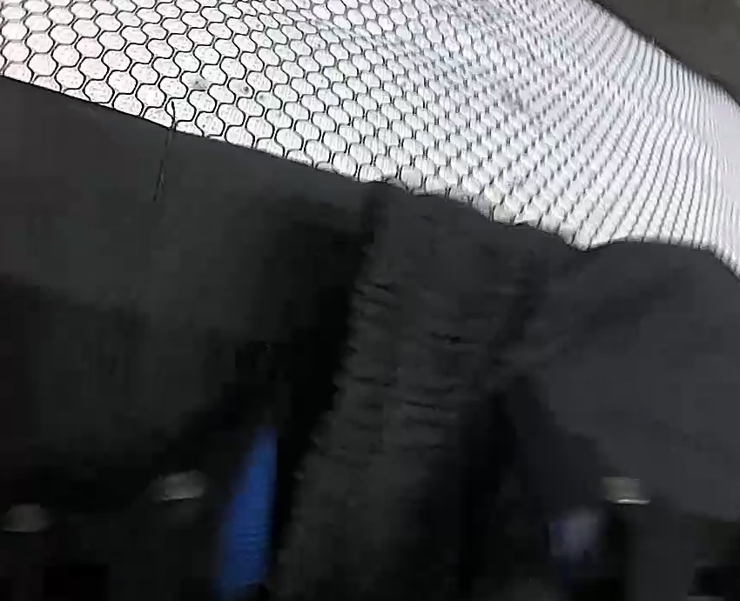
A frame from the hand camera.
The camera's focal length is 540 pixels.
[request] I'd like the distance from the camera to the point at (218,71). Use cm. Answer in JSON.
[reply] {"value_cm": 15.1}
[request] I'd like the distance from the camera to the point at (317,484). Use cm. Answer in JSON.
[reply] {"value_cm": 10.9}
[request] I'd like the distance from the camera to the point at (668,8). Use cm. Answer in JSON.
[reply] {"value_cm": 36.8}
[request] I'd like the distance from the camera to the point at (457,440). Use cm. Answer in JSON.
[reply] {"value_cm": 12.2}
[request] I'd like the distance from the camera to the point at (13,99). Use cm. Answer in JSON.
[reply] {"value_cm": 10.4}
